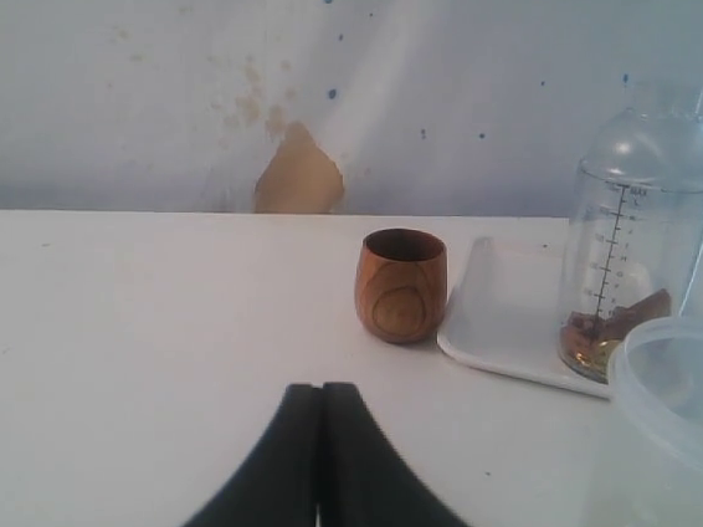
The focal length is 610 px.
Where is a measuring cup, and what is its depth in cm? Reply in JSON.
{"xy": [630, 250], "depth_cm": 34.6}
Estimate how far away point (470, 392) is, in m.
0.374
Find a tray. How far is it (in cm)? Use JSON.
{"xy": [499, 321], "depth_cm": 44.9}
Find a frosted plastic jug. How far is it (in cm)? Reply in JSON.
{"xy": [661, 445], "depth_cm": 20.0}
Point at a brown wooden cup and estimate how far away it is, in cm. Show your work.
Position in the image: (400, 286)
Opposite edges: (355, 287), (446, 287)
Span in the image = 446 - 355 = 91 px
Physical span ≈ 6.1 cm
Distance from the camera = focal length · physical span / span in the image = 610 · 6.1 / 91 = 40.9 cm
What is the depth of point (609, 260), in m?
0.354
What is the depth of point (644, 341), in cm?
23.4
